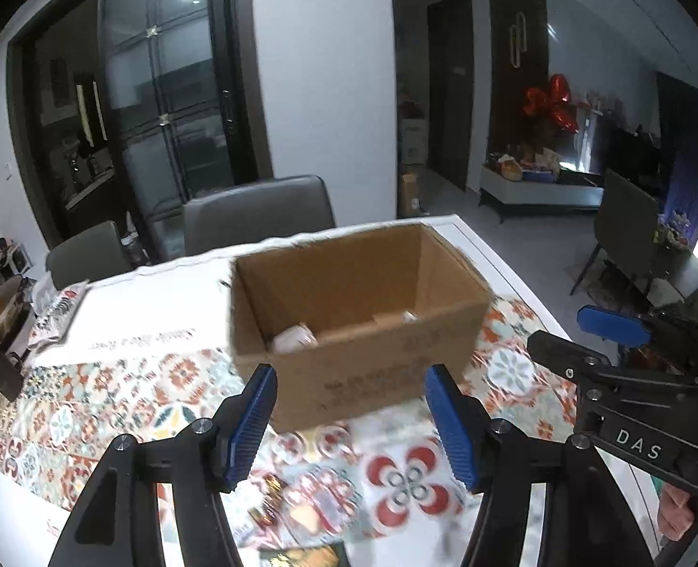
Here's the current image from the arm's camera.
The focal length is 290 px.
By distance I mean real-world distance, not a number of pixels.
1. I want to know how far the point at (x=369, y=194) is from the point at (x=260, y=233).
roughly 0.91 metres
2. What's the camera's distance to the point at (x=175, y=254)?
roughly 1.57 metres
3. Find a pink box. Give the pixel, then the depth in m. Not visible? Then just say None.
None
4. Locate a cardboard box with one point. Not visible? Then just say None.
(x=354, y=323)
